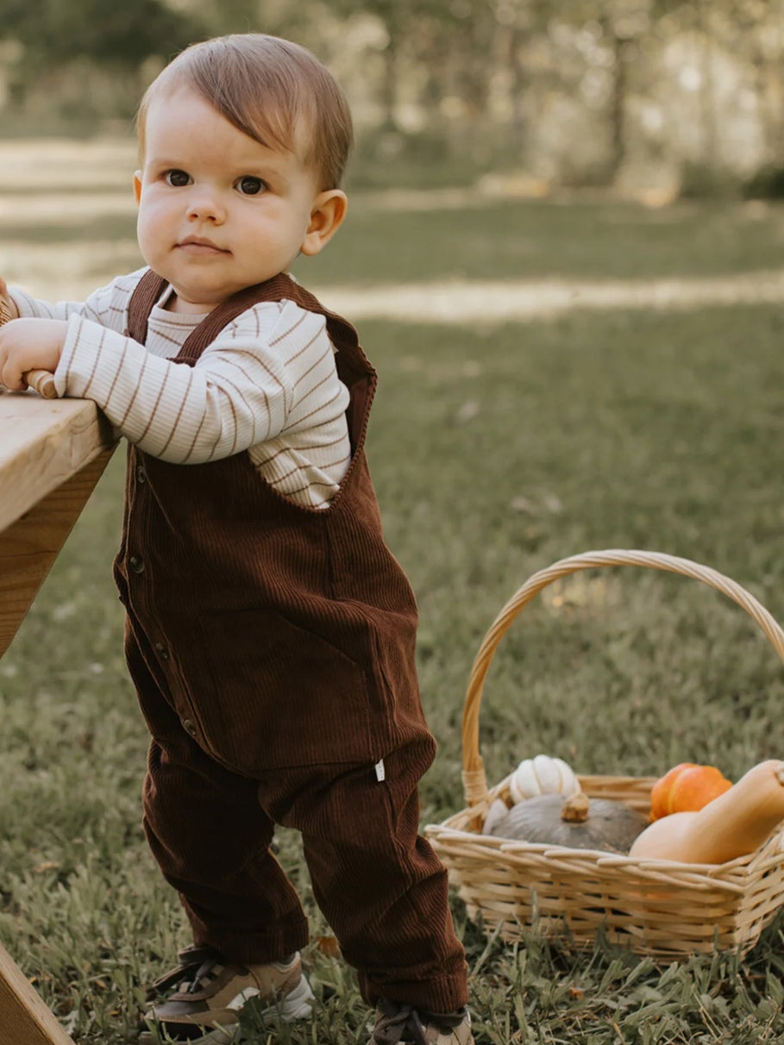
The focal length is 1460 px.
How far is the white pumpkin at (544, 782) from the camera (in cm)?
262.1
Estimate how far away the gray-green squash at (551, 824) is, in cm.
248.6
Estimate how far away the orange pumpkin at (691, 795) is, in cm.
254.5
